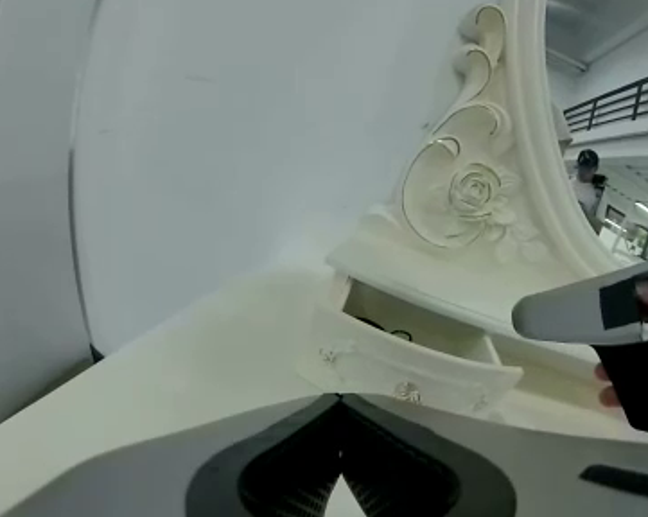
Prompt: Give me the difference in range between pixel (228, 324) and the small drawer near (413, 376), the first being farther. Report lengths in centimetres. Roughly is fine.
Response: about 8 centimetres

Prompt: Does the camera see pixel (354, 329) at a greater distance than pixel (137, 293)? Reply YES or NO.
Response: NO

Prompt: Camera distance of pixel (131, 234), in centimetres? Roughly is fine.
Response: about 56 centimetres

Prompt: In terms of distance from the camera, by what margin does pixel (507, 167) exceed pixel (340, 336), in centimetres? Roughly is fine.
Response: about 9 centimetres

Prompt: Tell me the distance between pixel (131, 234) and the small drawer near (413, 376). Report lengths in centimetres. Roughly is fine.
Response: about 65 centimetres

Prompt: I need to know: is pixel (322, 87) over 65 centimetres from the camera? Reply YES or NO.
Response: NO

